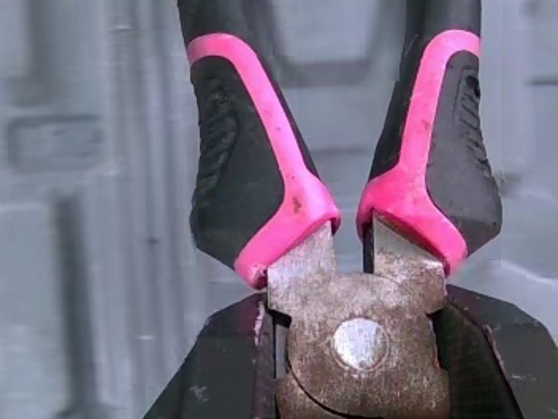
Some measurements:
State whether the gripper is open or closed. Closed on the tool.
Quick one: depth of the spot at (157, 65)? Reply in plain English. About 13.4 centimeters.
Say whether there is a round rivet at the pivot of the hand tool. Yes, there is.
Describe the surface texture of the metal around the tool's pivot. Worn, with brownish rust-like speckles.
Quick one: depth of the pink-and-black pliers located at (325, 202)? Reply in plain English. Looks like 8.7 centimeters.
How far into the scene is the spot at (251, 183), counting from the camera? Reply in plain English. 8.9 centimeters or so.
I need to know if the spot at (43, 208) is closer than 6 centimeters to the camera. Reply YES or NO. NO
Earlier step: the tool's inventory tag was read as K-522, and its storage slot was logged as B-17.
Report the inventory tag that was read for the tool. The tool's inventory tag was read as K-522.
